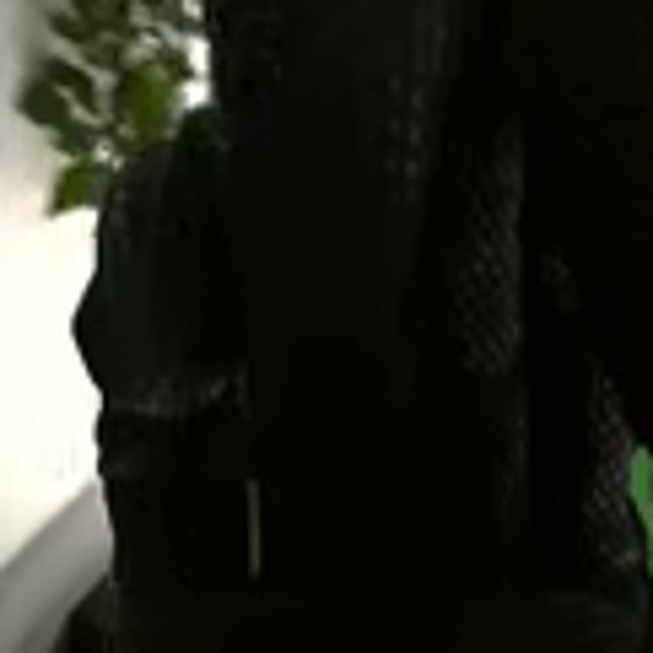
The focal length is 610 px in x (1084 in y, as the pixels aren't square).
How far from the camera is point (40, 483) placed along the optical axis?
3.157 m

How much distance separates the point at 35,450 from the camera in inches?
121.22

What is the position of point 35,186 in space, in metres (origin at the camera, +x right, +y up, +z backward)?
(-1.291, 0.357, -2.786)

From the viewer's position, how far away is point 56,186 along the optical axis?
9.224 feet

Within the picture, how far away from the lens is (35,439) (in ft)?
10.058

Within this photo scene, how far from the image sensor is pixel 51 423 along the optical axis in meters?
3.155

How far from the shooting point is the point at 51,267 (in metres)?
2.967

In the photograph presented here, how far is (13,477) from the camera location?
9.785 feet

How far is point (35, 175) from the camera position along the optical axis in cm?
277.8

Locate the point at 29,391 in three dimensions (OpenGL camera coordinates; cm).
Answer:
(-138.3, -16.3, -298.4)

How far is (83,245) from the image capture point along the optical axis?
3.142 metres
